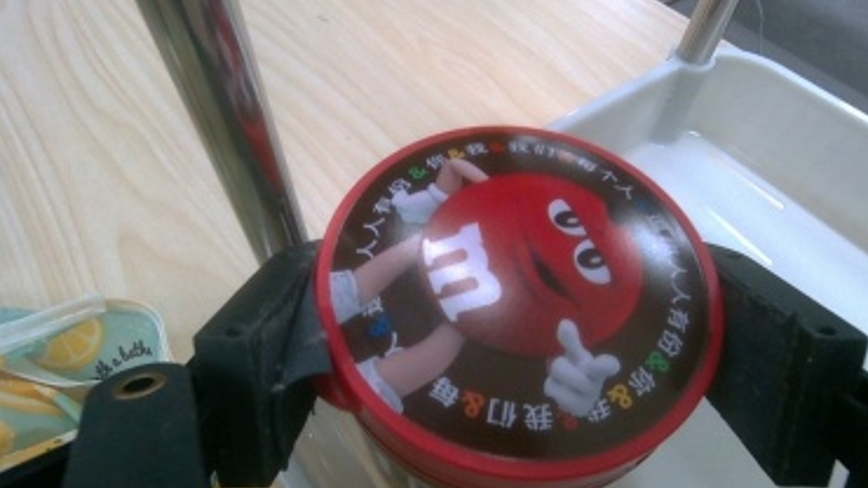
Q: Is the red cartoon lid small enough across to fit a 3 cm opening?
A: no
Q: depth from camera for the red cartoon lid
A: around 7.7 cm
